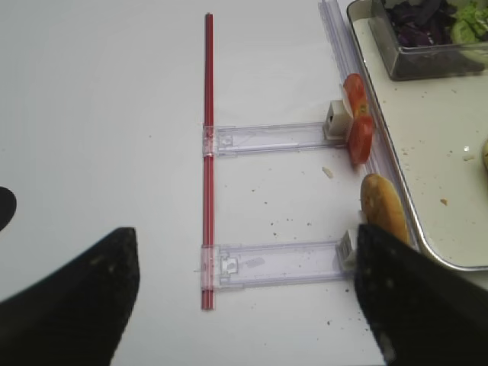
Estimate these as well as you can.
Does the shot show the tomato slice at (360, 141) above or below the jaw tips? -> Above.
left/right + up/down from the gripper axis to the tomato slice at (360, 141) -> Right 108 millimetres; down 36 millimetres.
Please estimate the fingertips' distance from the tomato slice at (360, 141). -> Roughly 253 millimetres.
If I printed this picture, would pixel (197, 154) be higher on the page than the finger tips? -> Yes.
